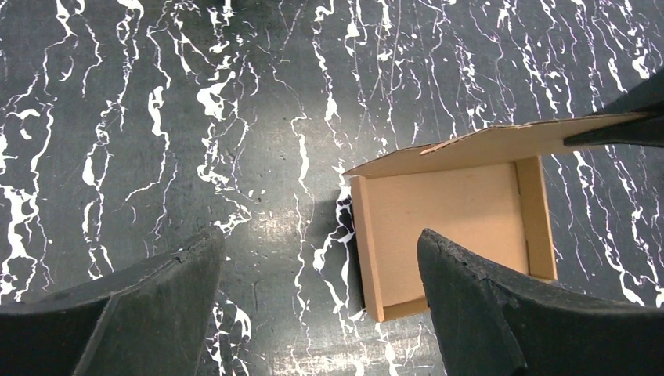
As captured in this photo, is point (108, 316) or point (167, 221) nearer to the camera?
point (108, 316)

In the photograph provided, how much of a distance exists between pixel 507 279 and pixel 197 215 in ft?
0.93

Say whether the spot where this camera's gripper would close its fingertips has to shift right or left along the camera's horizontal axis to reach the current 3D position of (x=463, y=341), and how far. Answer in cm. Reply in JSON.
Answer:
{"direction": "right", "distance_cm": 4.3}

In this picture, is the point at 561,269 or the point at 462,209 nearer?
the point at 462,209

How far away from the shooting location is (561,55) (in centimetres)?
46.6

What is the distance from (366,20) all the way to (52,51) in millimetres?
333

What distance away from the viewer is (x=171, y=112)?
0.33 meters

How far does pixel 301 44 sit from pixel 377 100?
0.11 m

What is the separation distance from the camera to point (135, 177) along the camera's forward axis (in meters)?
0.31

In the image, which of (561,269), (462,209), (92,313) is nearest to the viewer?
(92,313)

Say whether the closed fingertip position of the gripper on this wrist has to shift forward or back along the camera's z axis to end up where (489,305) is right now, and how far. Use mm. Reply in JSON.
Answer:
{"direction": "back", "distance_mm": 67}

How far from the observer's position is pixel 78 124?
0.31m

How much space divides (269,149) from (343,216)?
0.10m

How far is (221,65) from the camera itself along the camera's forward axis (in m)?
0.36

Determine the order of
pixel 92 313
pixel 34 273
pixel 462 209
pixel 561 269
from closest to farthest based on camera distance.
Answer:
1. pixel 92 313
2. pixel 34 273
3. pixel 462 209
4. pixel 561 269

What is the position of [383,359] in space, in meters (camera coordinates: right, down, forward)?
(0.054, 0.160, 0.319)

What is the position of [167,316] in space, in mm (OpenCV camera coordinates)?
(-44, 35, 94)

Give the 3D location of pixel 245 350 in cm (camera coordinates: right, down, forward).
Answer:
(-7.1, 14.0, 29.7)

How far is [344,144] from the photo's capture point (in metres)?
0.36

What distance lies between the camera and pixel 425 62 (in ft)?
1.36

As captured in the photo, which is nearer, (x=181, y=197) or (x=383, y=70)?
(x=181, y=197)

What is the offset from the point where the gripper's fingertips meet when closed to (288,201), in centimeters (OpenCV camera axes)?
(-3.5, -0.7, 18.7)

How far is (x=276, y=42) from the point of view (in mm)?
378

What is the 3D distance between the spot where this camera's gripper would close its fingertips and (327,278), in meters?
0.19

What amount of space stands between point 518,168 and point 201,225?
1.106 feet

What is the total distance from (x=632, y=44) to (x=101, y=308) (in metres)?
0.71

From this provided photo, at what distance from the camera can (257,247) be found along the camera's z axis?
12.59 inches
